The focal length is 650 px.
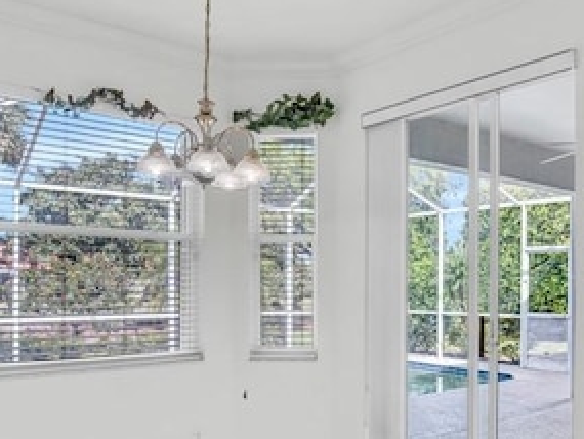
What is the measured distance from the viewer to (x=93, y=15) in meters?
4.00

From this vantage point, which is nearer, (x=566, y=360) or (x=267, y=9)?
(x=267, y=9)

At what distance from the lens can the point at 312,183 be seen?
439cm

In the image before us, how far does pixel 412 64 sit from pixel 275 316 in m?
1.83

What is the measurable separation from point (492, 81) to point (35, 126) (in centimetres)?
248

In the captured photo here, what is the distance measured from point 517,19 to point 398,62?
878 millimetres

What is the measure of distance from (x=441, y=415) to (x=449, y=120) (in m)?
1.71

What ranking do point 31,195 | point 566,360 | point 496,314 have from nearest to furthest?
1. point 496,314
2. point 31,195
3. point 566,360

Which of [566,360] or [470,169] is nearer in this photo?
[470,169]

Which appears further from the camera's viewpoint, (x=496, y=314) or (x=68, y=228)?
(x=68, y=228)

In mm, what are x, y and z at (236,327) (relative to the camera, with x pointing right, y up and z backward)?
(-340, -716, -4397)

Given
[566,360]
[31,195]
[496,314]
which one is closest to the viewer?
[496,314]

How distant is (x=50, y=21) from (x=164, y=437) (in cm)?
245

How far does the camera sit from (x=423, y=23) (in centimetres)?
365

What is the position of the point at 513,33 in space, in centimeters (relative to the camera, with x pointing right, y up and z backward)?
(109, 91, -317)

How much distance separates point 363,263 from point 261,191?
34.7 inches

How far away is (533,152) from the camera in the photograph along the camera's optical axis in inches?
186

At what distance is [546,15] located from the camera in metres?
3.01

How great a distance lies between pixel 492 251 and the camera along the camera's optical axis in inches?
131

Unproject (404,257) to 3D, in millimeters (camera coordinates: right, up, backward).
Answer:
(681, -227, -3855)

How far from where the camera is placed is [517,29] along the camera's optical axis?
3.15 meters

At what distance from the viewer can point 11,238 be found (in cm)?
387

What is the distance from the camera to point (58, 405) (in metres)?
3.87
